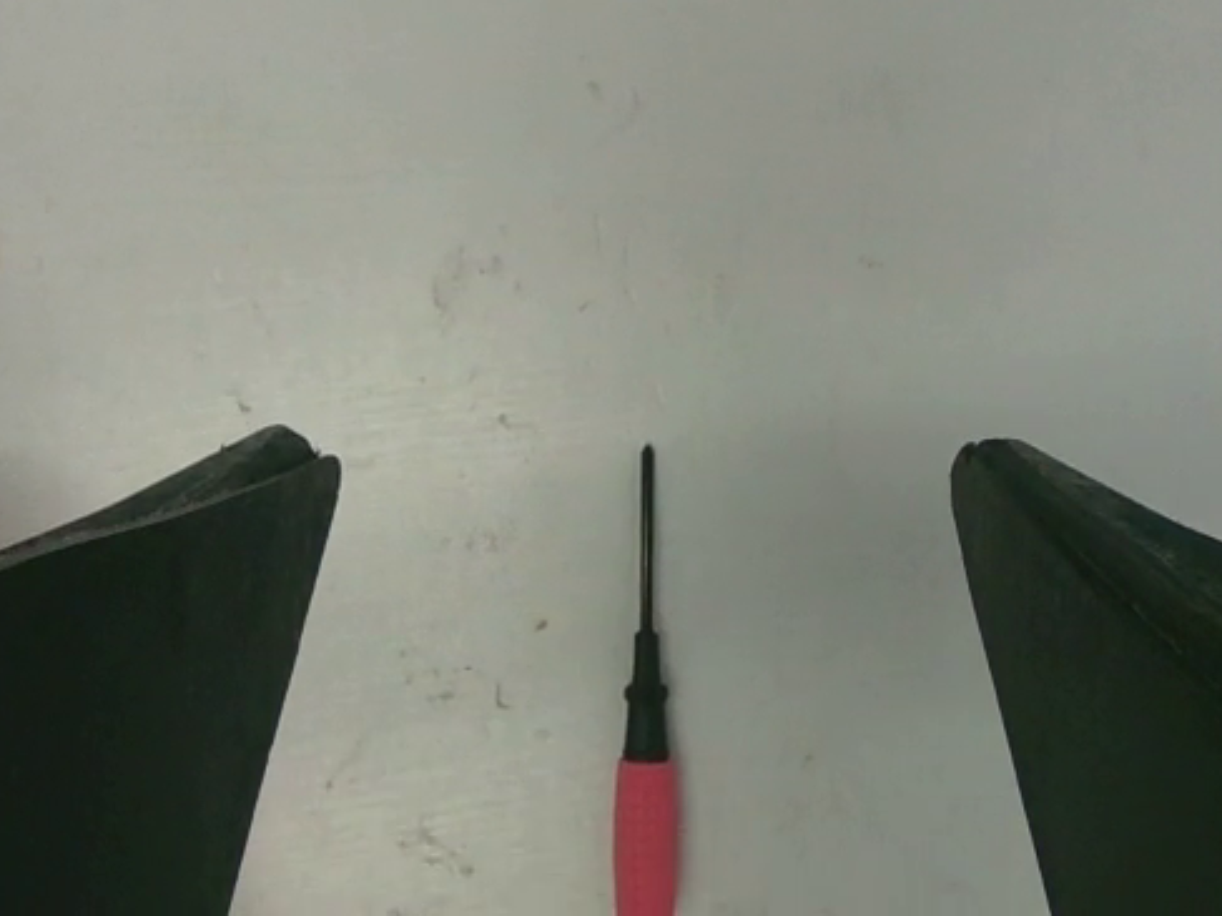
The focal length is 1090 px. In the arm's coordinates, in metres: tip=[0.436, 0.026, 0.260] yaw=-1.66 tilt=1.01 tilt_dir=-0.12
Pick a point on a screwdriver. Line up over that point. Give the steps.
Screwdriver: pixel (648, 804)
Going straight down, the gripper lands at: (620, 455)
Offset right in the picture ≈ 0.009 m
Offset up in the picture ≈ -0.116 m
Picture right, in the arm's axes = (cos(yaw), sin(yaw)) = (cos(-1.66), sin(-1.66)) = (-0.089, -0.996)
Picture up, in the arm's axes = (-sin(yaw), cos(yaw)) = (0.996, -0.089)
Move = offset right * picture right + offset up * picture up = 0.009 * (-0.089, -0.996) + (-0.116) * (0.996, -0.089) = (-0.116, 0.001) m
Goal = tip + move = (0.436, 0.026) + (-0.116, 0.001) = (0.320, 0.027) m
Distance to move = sqrt((-0.116)^2 + 0.001^2) = 0.116 m
Lined up to begin with (within 0.02 m)? 0.116 >= 0.02, so no
